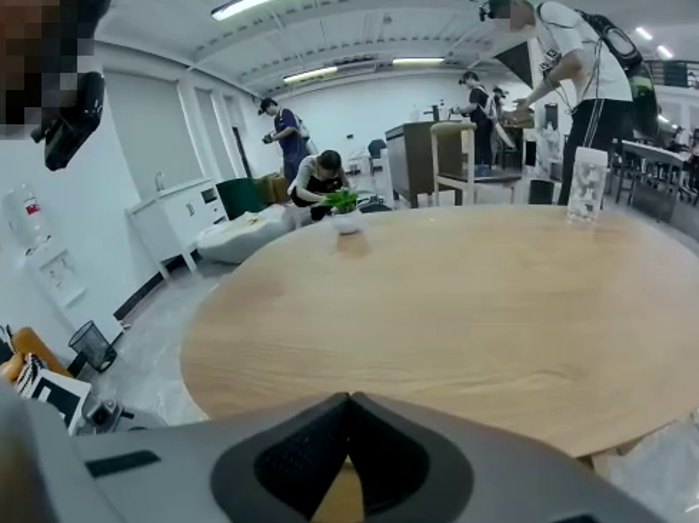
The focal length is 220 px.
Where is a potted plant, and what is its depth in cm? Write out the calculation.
Position in the image: (345, 213)
Endpoints: (337, 192), (350, 231)
Apparent size = √((350 − 337)² + (231 − 192)²) = 41 px
Actual size ≈ 7.7 cm
Distance = focal length × actual size / apparent size = 220 × 7.7 / 41 = 41.3 cm
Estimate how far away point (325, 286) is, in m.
0.281
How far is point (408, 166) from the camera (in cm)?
154.2
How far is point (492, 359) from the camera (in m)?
0.150
